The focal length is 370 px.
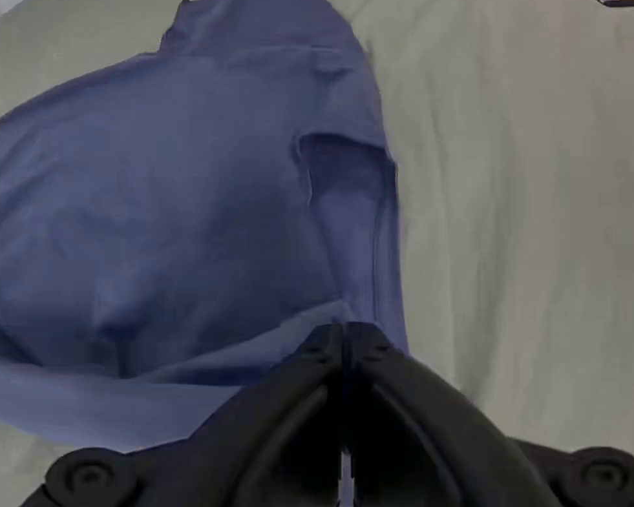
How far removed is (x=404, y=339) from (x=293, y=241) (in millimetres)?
90

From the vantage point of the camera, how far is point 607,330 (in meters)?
0.175

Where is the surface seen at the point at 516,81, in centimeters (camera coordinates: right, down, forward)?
(16.3, -13.4, 24.5)

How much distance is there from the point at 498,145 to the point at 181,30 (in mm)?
364

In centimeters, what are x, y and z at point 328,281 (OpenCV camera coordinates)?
(0.7, 1.7, 21.8)

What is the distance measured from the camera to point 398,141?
24.6cm

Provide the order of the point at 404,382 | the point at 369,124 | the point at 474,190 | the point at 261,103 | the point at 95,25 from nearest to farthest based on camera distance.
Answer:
the point at 404,382
the point at 474,190
the point at 369,124
the point at 261,103
the point at 95,25

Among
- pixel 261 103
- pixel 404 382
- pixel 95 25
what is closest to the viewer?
pixel 404 382

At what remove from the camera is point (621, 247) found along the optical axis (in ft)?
0.616

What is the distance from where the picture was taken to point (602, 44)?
241 millimetres

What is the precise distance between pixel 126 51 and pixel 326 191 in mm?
337

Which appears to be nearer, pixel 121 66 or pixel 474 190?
pixel 474 190

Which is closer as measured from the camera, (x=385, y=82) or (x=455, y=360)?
(x=455, y=360)

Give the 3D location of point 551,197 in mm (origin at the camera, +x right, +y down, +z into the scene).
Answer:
(156, -31, 210)

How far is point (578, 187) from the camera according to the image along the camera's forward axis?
0.680ft

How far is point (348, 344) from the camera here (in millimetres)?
100

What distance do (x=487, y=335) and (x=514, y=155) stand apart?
4.96 inches

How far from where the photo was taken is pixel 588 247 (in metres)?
0.194

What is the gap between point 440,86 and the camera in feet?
0.841

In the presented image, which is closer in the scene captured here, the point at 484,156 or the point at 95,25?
the point at 484,156

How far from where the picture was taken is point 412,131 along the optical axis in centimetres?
24.7

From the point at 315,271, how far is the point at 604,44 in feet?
1.140

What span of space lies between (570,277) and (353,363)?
17.5cm
